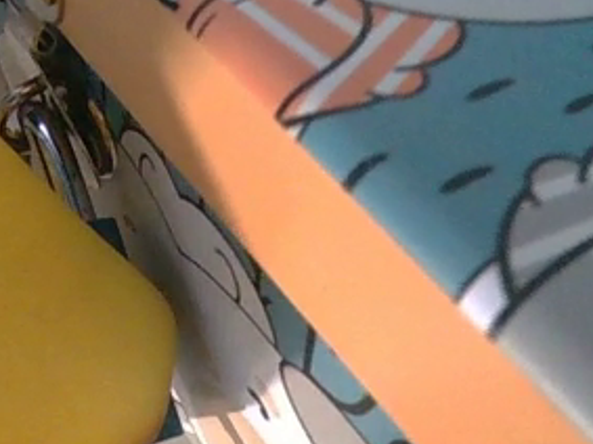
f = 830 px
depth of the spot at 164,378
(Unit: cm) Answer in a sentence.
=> I'd estimate 8.4 cm.
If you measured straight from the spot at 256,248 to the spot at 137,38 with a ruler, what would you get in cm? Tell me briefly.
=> Straight line: 1.8 cm.
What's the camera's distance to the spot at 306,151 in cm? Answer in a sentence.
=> The spot at 306,151 sits about 5.3 cm away.
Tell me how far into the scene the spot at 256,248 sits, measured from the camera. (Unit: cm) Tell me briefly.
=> Somewhere near 6.1 cm.
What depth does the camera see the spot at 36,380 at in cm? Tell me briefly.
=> 6.6 cm or so.
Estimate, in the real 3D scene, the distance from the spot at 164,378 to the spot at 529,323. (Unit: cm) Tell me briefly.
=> Somewhere around 5.0 cm.
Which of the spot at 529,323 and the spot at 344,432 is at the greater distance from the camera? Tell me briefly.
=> the spot at 344,432
